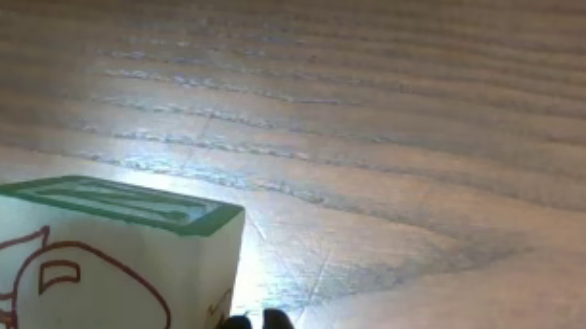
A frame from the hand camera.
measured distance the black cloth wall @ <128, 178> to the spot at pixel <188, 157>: Not found
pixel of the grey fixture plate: No grey fixture plate in view
